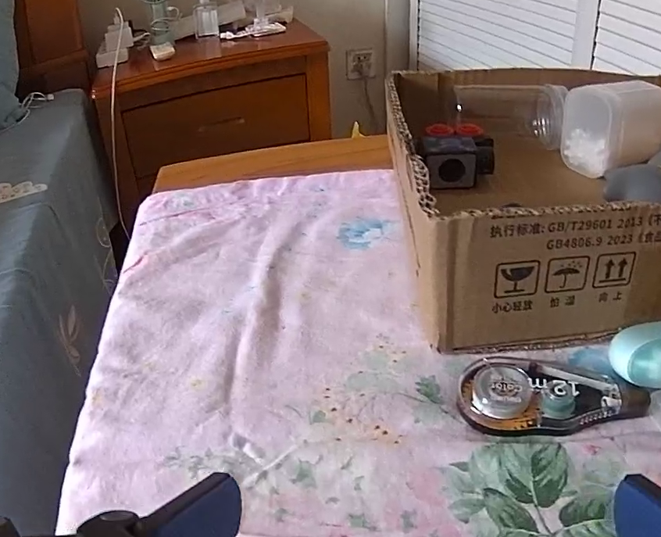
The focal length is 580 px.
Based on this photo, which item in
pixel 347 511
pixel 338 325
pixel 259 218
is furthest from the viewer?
pixel 259 218

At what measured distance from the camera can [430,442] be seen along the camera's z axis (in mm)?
232

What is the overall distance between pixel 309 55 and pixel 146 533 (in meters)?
1.13

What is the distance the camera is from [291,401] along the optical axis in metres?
0.26

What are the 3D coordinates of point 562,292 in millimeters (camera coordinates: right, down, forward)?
(106, 10, 252)

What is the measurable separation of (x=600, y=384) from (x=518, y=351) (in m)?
0.05

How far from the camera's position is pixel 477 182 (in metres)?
0.39

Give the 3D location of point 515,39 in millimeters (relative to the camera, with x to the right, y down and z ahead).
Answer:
(344, -461, 1046)

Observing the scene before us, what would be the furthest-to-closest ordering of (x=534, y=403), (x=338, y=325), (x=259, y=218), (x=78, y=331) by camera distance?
(x=78, y=331) > (x=259, y=218) > (x=338, y=325) > (x=534, y=403)

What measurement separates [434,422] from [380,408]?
0.02 metres

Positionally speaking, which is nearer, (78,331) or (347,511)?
(347,511)

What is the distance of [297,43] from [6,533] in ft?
3.74

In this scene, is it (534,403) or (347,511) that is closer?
(347,511)

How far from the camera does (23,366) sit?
493 millimetres

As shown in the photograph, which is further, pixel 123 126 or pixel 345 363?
pixel 123 126

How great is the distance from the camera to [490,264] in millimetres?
243

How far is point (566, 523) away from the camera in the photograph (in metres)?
0.19

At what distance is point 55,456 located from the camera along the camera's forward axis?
0.50 meters

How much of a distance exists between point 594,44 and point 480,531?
82.3 cm

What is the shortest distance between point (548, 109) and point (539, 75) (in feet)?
0.12

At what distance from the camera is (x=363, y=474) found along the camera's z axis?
224 millimetres

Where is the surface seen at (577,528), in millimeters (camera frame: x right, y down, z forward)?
(92, 98, 190)

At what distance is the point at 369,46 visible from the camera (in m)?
1.55
